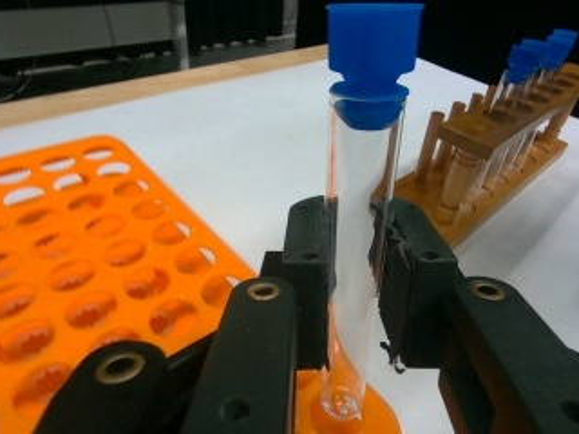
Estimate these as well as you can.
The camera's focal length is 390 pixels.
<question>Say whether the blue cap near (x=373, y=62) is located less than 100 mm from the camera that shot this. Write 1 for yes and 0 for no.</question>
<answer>1</answer>
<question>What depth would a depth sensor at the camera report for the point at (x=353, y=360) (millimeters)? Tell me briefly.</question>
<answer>About 92 mm.</answer>
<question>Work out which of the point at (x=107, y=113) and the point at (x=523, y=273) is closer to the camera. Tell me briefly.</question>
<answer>That's the point at (x=523, y=273).</answer>
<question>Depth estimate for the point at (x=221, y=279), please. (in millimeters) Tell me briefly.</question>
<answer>About 175 mm.</answer>
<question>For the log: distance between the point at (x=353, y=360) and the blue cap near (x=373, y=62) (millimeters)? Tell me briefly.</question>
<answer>Straight line: 67 mm.</answer>
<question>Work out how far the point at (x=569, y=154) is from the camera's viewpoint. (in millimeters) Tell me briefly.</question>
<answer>Its depth is about 396 mm.</answer>
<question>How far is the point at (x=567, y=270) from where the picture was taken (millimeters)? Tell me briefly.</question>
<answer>The depth is 260 mm.</answer>
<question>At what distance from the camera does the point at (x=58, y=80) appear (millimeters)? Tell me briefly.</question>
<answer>The camera is 1859 mm from the point at (x=58, y=80).</answer>
